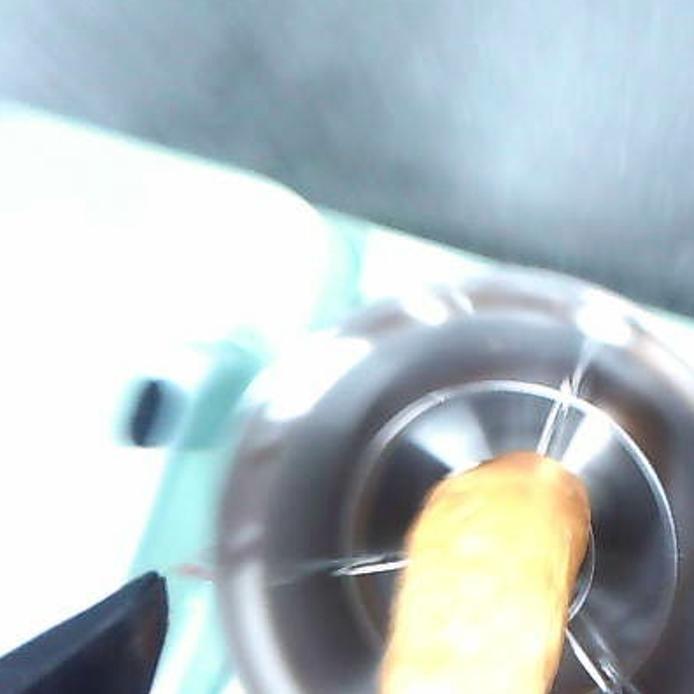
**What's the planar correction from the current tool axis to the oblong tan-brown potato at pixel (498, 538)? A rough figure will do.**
15 mm to the right; 32 mm down

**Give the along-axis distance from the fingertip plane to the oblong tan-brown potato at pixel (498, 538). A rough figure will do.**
71 mm

